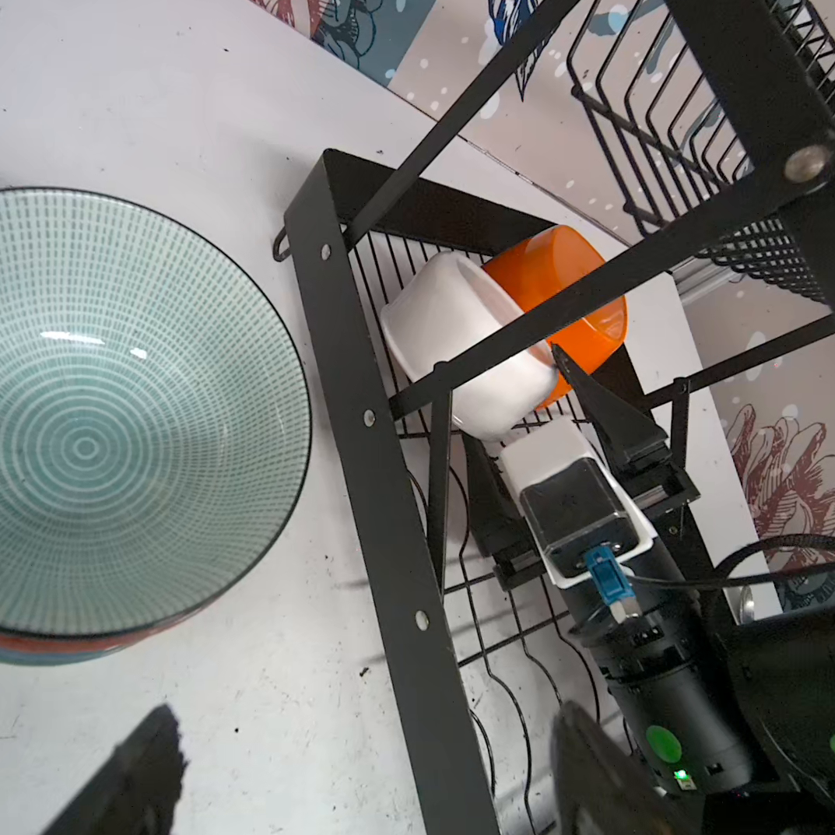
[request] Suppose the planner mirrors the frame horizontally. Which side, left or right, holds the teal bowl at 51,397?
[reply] right
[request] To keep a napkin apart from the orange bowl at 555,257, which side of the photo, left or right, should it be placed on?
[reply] left
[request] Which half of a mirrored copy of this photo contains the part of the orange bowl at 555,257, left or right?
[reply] left
